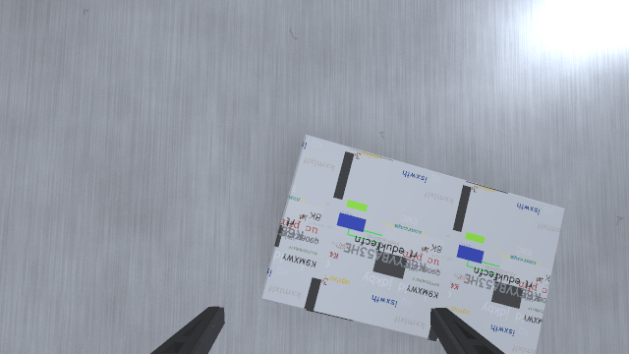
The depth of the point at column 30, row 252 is 15.2 cm.
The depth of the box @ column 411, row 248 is 12.8 cm.
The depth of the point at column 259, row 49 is 16.9 cm.
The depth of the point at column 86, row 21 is 16.1 cm.
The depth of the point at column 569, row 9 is 18.8 cm.
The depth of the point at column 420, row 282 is 12.7 cm.
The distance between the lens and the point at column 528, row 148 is 18.0 cm.
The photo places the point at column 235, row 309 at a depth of 16.0 cm.
